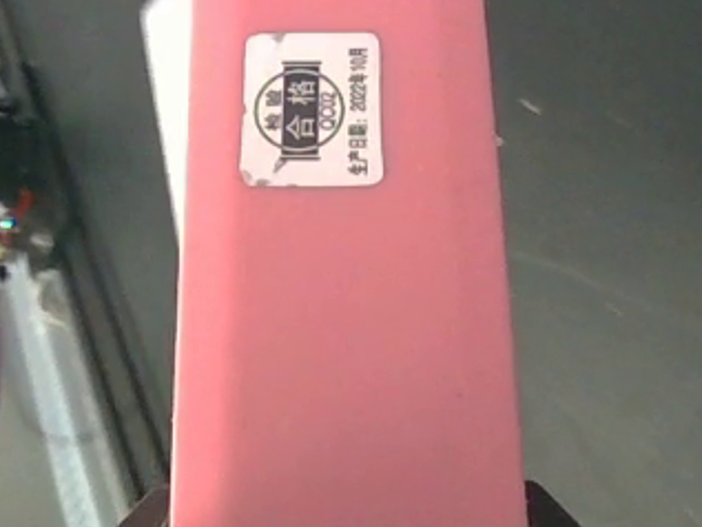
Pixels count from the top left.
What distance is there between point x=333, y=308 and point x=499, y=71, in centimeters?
23.0
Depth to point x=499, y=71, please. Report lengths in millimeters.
288
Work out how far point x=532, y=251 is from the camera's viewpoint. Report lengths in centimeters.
27.0
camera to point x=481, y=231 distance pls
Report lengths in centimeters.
7.6
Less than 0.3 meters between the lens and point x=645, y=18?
Yes
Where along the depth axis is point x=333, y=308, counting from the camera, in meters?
0.074
